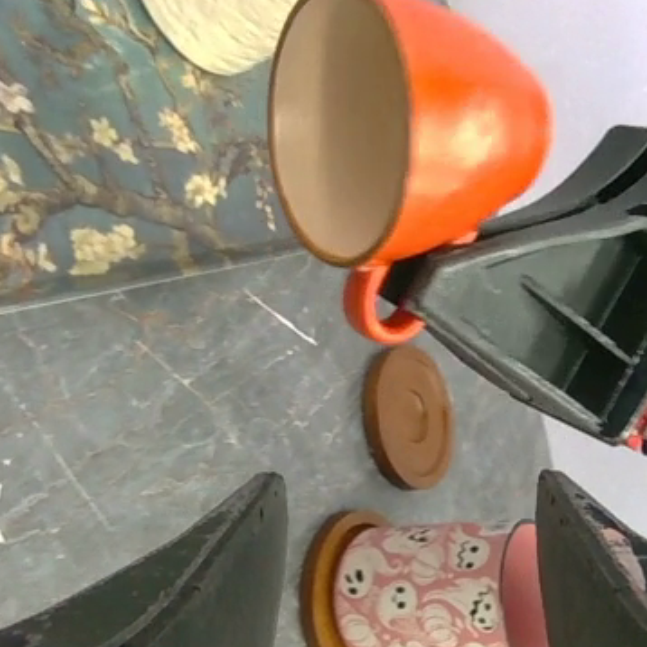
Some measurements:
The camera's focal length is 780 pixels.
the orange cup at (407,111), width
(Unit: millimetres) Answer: 65 millimetres.
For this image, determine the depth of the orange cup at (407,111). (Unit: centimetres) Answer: 16.1 centimetres.
